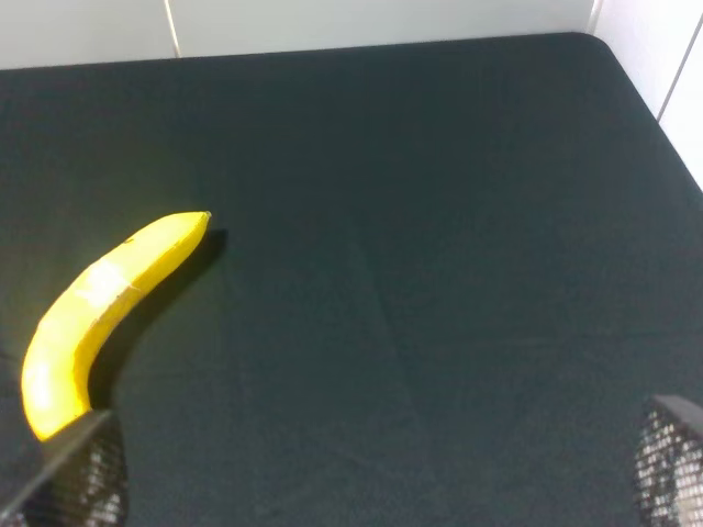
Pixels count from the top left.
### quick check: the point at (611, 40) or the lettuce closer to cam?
I'd need a view that shows the lettuce, and this one doesn't.

### Where in the image can you see a banana?
(104, 302)

### How far is the point at (543, 225) from me, looking through this camera? Round it.
I'd estimate 51 centimetres.

### what depth is the point at (285, 512) at
Round it.
The depth is 36 centimetres.

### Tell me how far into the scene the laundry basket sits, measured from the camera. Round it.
I don't see a laundry basket.

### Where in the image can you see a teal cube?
I can't tell, because I don't see any teal cube.

